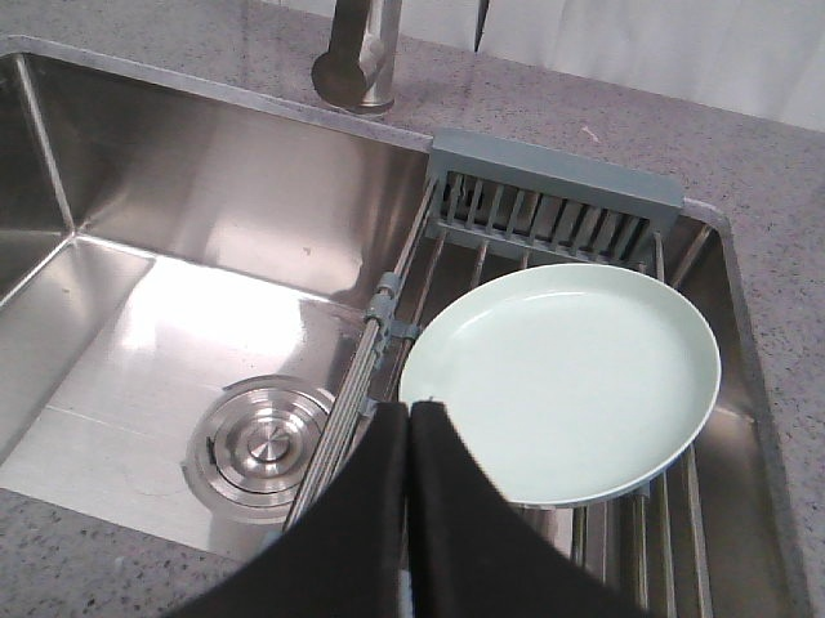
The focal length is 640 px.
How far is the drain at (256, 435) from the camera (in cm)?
54.3
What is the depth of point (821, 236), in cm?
47.7
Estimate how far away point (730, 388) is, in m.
0.39
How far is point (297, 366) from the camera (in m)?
0.59
